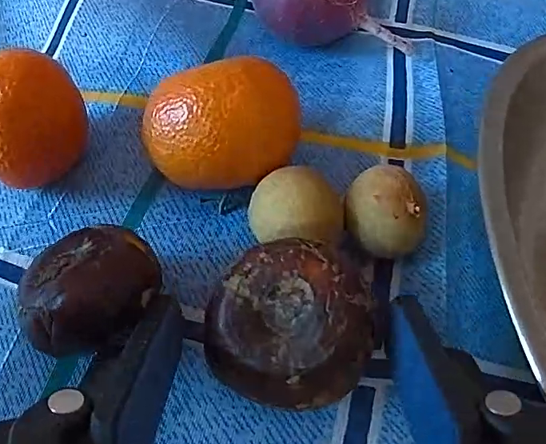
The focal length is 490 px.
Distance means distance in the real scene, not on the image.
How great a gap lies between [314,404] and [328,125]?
0.107 metres

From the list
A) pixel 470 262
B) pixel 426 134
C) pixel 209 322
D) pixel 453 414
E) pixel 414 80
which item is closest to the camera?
pixel 453 414

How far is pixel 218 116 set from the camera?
13.1 centimetres

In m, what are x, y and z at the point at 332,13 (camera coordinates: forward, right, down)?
(0.181, 0.024, -0.082)

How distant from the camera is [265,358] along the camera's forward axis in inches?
4.11

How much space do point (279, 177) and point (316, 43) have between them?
90 mm

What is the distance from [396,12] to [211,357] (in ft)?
0.603

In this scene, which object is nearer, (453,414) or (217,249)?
(453,414)

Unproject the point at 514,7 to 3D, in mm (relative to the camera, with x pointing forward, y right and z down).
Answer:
(205, 120, -104)

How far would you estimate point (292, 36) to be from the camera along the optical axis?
0.192 meters

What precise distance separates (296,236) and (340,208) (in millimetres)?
16

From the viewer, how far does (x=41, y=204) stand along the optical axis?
15.1 centimetres

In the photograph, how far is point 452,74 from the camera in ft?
0.642

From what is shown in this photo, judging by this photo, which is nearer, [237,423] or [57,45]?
[237,423]

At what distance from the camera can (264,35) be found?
0.691 ft

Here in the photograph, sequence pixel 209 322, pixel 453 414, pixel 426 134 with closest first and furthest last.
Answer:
pixel 453 414, pixel 209 322, pixel 426 134

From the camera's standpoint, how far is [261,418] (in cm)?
11.7

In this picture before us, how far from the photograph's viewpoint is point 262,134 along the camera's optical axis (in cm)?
13.5

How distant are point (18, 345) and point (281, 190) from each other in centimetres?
8.6

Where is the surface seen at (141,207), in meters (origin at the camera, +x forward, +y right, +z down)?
(0.153, -0.042, -0.004)

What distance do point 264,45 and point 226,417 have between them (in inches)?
6.12

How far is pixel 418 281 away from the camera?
0.137m

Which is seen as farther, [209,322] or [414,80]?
[414,80]
